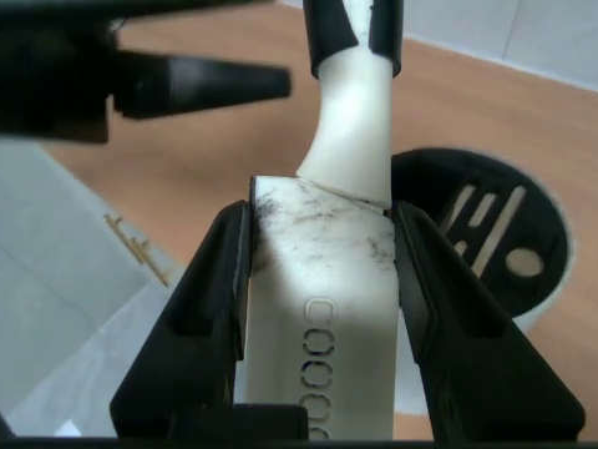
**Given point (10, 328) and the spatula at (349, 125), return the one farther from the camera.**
point (10, 328)

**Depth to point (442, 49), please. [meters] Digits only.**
0.760

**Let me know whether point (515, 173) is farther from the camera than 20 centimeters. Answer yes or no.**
yes

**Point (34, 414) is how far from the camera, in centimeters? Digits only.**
125.2

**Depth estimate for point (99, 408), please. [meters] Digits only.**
1.220

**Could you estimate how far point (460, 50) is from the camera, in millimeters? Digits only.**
721

